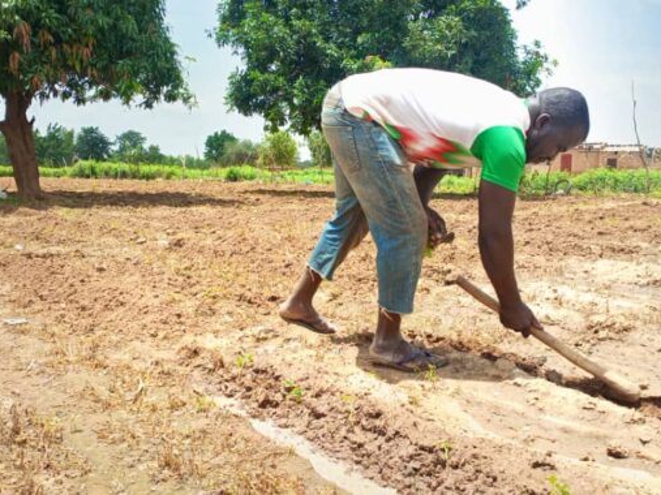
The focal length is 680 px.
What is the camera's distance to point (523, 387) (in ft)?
10.4

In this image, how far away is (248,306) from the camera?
4.47 m

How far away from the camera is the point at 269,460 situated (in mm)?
2503

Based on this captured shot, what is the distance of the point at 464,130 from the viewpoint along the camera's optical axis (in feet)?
8.92

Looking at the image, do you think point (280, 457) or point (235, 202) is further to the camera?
point (235, 202)

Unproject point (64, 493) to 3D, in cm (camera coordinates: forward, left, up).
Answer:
(222, 88, -82)

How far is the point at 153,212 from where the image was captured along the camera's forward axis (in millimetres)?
11354

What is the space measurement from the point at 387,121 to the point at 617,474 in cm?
163

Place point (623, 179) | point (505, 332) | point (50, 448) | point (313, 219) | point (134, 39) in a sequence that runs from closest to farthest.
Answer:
1. point (50, 448)
2. point (505, 332)
3. point (313, 219)
4. point (134, 39)
5. point (623, 179)

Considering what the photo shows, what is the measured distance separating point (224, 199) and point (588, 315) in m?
11.0

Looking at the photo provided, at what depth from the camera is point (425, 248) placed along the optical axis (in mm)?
3270

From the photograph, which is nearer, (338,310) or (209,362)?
(209,362)

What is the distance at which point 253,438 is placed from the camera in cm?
267

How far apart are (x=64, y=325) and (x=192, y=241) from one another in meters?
3.34

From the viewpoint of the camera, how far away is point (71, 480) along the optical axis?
7.55ft

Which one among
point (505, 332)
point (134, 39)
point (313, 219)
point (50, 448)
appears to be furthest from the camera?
point (134, 39)

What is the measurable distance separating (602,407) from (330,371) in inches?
47.5

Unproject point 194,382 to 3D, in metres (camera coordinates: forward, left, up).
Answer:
(3.22, 0.65, -0.64)

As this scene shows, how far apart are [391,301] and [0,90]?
12439mm

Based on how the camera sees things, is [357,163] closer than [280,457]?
No

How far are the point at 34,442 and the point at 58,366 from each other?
92cm

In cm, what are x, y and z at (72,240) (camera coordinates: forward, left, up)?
(761, 293, 8)

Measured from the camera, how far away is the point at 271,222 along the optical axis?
971cm
